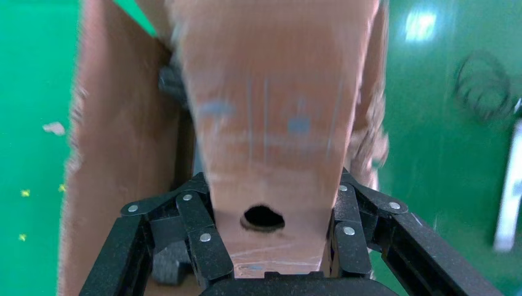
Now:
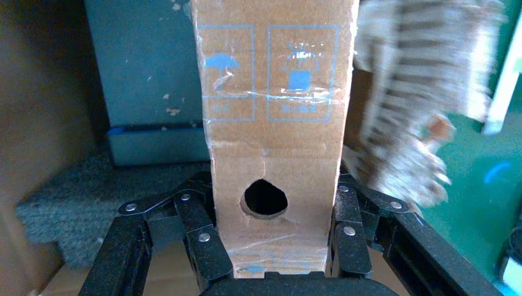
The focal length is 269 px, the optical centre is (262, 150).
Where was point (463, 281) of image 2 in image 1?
on the gripper
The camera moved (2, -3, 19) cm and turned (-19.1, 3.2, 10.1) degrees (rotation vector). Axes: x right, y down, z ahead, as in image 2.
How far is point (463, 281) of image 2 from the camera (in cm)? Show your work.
Same point in image 1: it moves with the camera, so can't triangulate
Depth ≈ 7.2 cm
